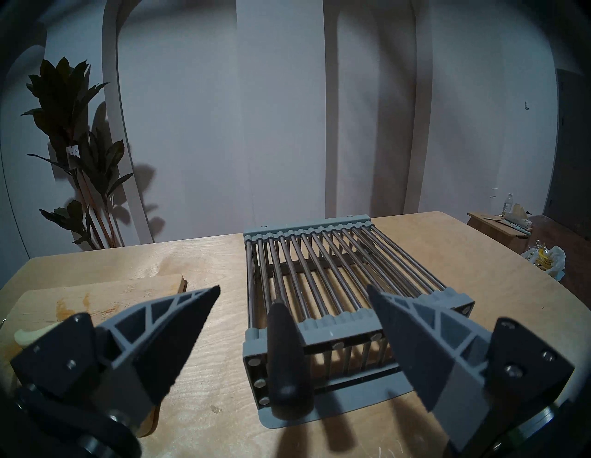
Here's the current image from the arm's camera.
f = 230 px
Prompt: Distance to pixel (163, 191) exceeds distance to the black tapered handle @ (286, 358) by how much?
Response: 1.41 m

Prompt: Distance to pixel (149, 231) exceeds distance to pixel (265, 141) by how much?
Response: 0.23 m

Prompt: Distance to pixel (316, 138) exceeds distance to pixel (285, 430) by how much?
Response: 1.21 m

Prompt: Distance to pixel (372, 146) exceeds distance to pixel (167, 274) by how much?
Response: 1.27 m

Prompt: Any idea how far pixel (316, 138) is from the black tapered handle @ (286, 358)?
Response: 1.44 m

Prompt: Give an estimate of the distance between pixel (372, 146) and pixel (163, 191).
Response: 1.58 m

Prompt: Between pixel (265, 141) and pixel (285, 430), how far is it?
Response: 1.38 m

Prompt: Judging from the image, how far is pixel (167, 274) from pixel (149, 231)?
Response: 1.43 m

